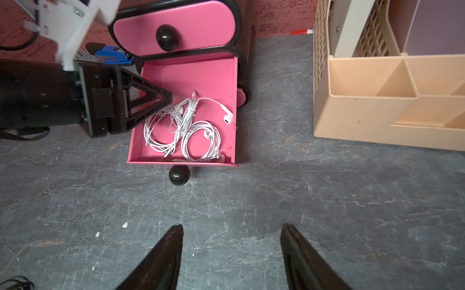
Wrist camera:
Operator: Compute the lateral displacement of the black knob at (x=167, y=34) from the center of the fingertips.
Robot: 3.2 inches to the left
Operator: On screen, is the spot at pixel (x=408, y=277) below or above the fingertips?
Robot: below
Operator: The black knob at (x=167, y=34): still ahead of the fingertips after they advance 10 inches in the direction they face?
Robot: no
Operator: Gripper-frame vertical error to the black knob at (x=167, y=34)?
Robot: 4.3 inches up
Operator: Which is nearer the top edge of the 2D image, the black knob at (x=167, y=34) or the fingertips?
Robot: the black knob at (x=167, y=34)
